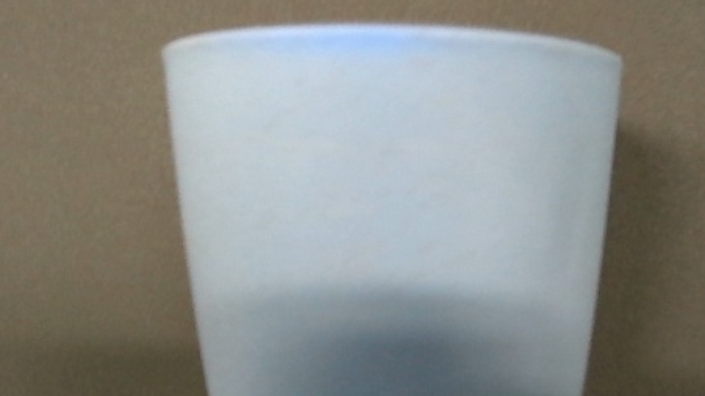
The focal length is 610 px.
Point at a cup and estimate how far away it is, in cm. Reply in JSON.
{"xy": [394, 185], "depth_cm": 7.8}
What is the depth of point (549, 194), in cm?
8.6
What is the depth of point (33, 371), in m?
0.179
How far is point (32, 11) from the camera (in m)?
0.177
